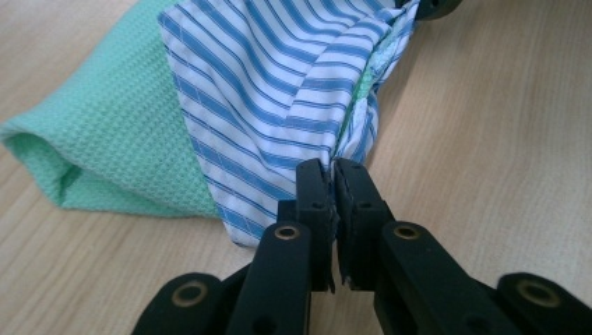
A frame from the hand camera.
How far is the striped cloth at x=279, y=84 from where the picture was taken? Use a full sentence.
The camera sees the striped cloth at x=279, y=84 at a depth of 5 inches.
Work out how far the point at x=451, y=237 is from the camera's viewpoint. Use a full sentence.
The camera depth at the point at x=451, y=237 is 5 inches.
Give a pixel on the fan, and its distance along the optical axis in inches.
I can't tell, because I don't see any fan.
Which is closer: the point at x=429, y=140, the point at x=197, y=76? Use a full sentence.
Between the point at x=429, y=140 and the point at x=197, y=76, the one more in the foreground is the point at x=197, y=76.
